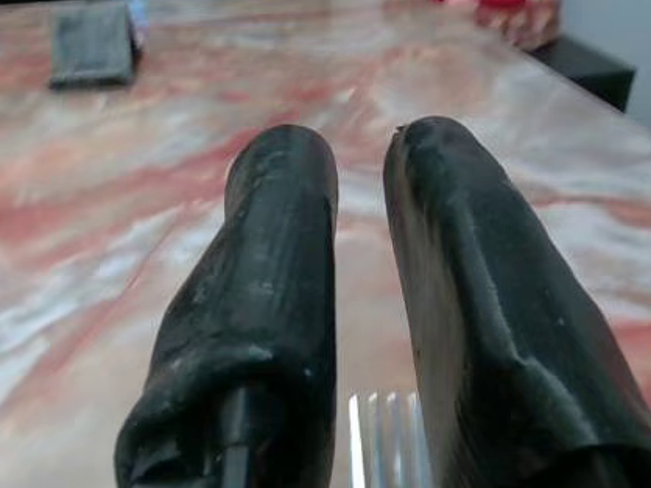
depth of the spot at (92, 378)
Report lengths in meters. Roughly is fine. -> 0.23
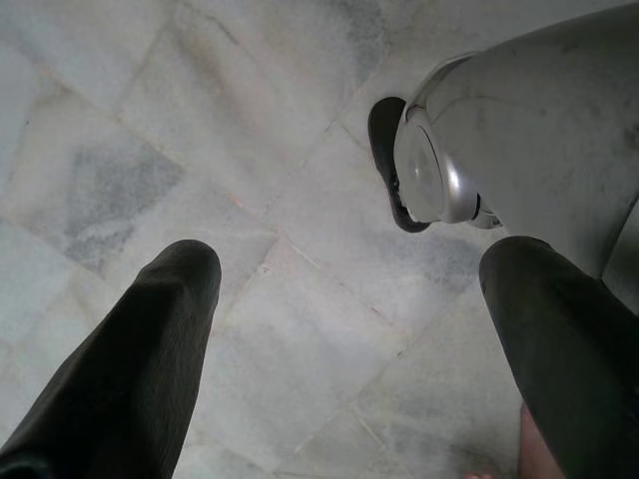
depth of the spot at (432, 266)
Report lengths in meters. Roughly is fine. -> 0.60
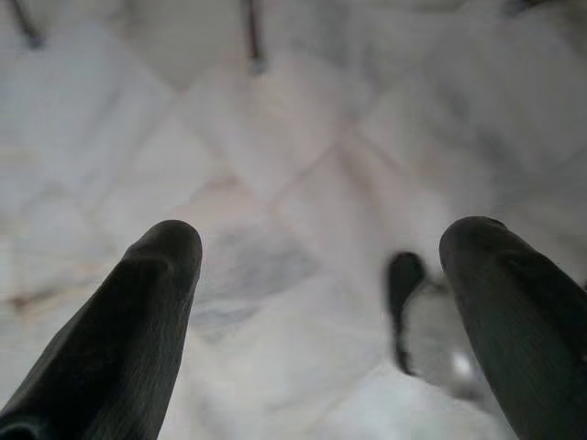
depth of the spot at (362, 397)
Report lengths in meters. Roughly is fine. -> 0.58
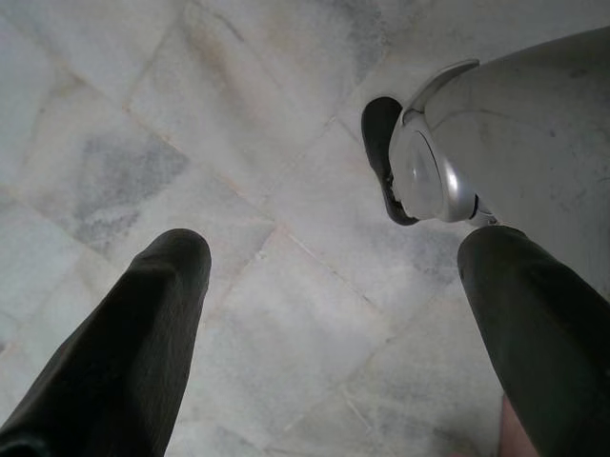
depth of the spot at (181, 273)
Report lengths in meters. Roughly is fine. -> 0.08
